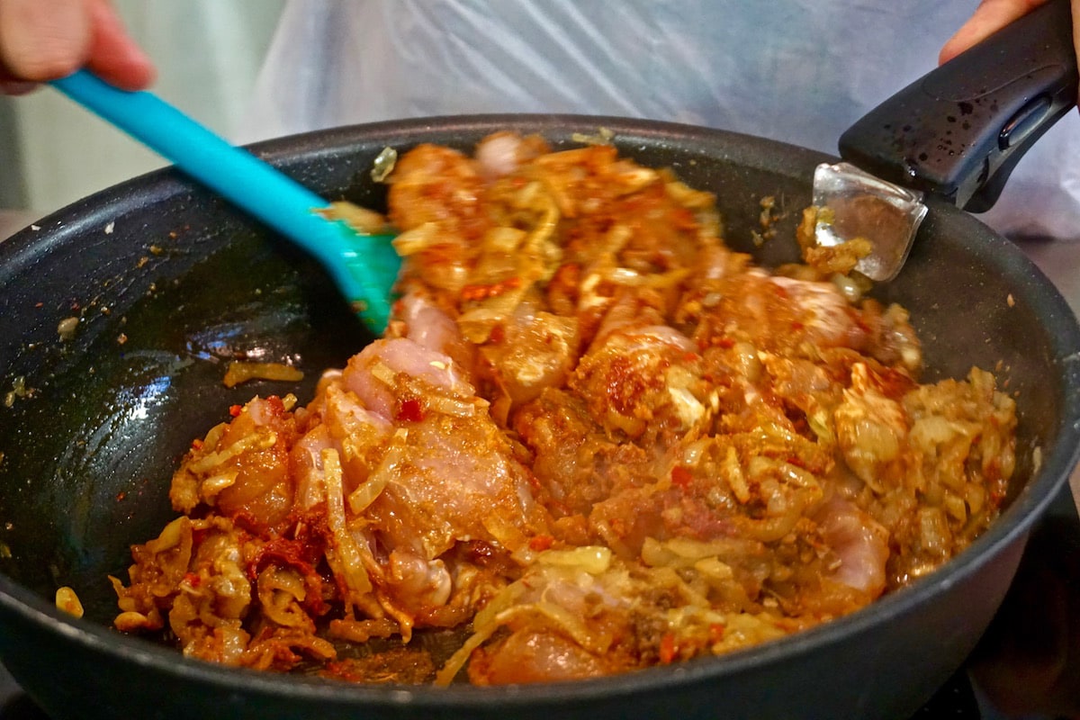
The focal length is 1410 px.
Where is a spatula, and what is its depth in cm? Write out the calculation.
Location: (253, 190)
Edge pixels: (75, 74), (392, 287)
Size in the image = sqrt((392 - 75)**2 + (287 - 74)**2) = 382 px
Real size ~ 12.5 cm
Distance = focal length * real size / size in the image = 1410 * 12.5 / 382 = 46.1 cm
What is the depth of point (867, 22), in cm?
52.3
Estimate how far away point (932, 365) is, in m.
0.435
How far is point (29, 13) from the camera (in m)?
0.402
